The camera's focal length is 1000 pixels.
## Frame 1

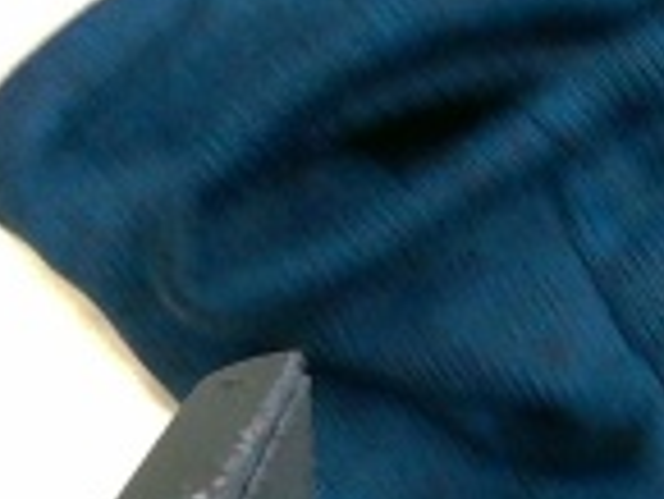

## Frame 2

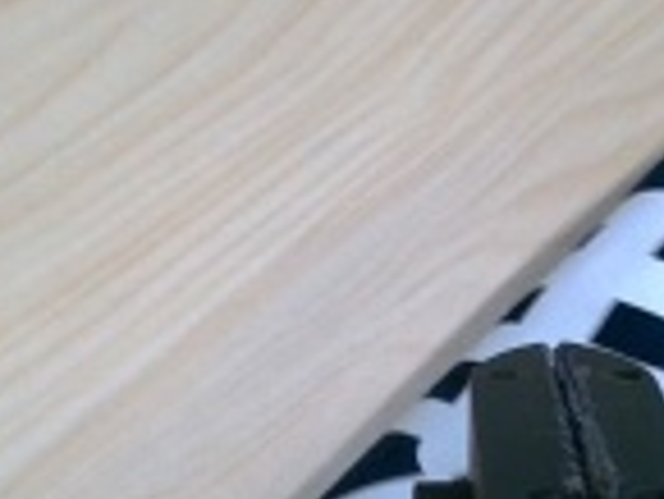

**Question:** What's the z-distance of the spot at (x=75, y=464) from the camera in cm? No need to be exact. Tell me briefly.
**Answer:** Roughly 21cm.

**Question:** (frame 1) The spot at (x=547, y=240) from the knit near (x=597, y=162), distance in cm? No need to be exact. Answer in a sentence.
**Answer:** They're about 2cm apart.

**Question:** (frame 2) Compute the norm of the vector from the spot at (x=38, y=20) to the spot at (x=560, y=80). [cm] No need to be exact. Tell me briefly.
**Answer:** About 14cm, straight-line.

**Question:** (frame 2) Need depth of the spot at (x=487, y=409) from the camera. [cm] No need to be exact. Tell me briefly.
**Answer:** 9cm, roughly.

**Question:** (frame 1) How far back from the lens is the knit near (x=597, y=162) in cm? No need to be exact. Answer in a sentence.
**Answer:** I'd say 19cm.

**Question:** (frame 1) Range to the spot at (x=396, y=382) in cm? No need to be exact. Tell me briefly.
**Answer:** Estimated at 18cm.

